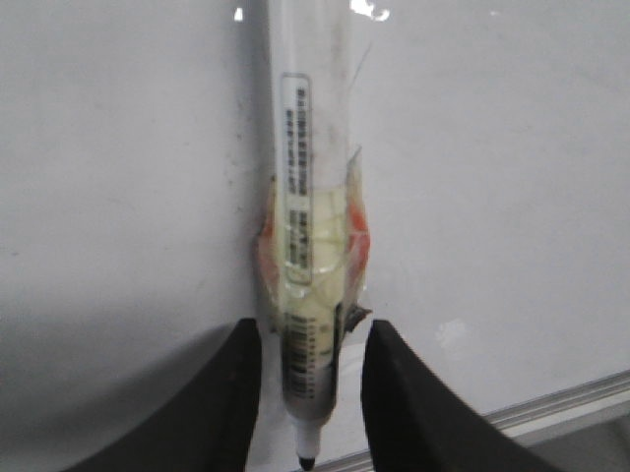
Check: the spot at <541, 287> nearer than 8 cm to camera? Write 1 for yes and 0 for no. 0
Check: the spot at <431, 430> nearer than 13 cm to camera? Write 1 for yes and 0 for no. 1
Check: the spot at <430, 445> nearer than 10 cm to camera? Write 1 for yes and 0 for no. 1
Check: the spot at <80, 138> nearer than 7.7 cm to camera? Write 1 for yes and 0 for no. 0
Check: the spot at <358, 389> nearer than 29 cm to camera? Write 1 for yes and 0 for no. 1
